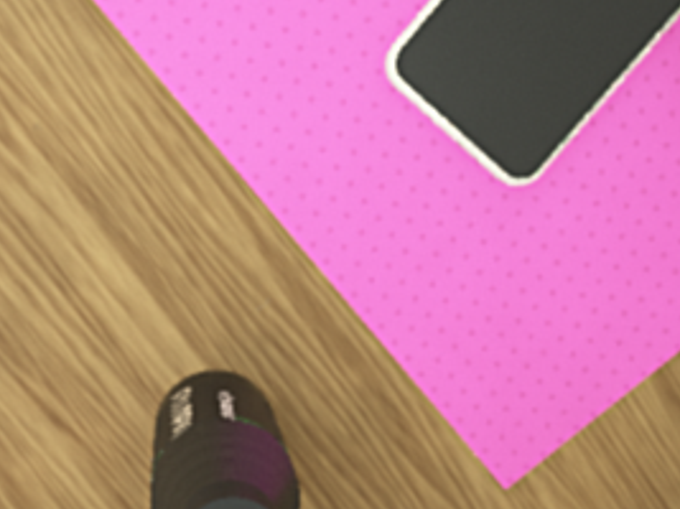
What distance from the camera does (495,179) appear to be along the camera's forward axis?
1.162 ft

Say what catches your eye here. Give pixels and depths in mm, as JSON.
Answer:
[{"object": "bottle", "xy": [222, 474], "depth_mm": 258}]

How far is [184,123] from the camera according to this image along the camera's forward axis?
329 mm

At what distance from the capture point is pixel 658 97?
36.2 centimetres

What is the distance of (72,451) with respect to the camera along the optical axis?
0.336 m

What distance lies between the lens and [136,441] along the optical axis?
13.42 inches

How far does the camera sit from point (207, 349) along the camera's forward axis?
0.342 m
